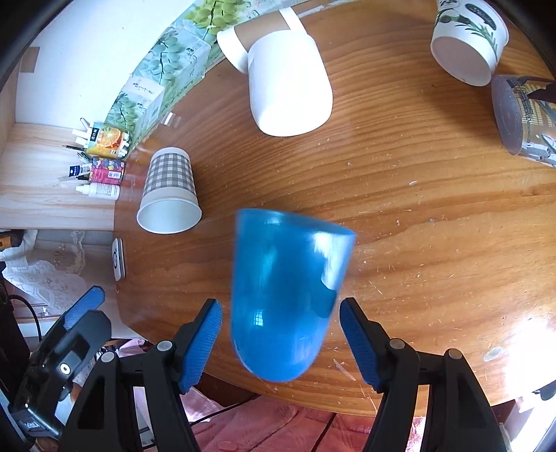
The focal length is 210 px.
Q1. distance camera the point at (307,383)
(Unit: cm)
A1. 15.5 cm

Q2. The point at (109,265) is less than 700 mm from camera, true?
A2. yes

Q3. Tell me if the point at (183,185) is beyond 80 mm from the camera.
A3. yes

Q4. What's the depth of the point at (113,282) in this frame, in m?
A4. 0.477 m

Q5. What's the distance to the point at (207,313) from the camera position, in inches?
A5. 3.8 in

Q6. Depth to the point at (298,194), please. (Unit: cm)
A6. 16.2 cm

